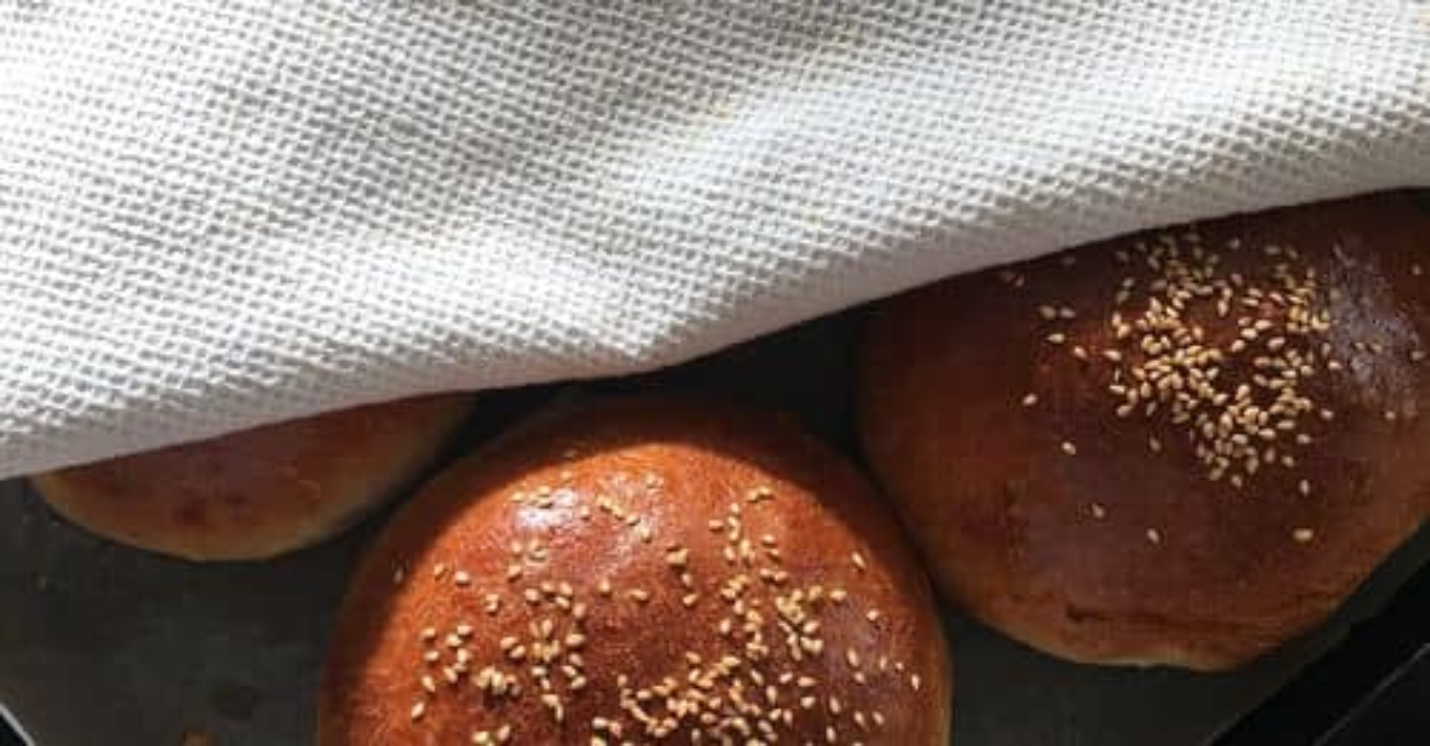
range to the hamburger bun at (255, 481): 484 millimeters
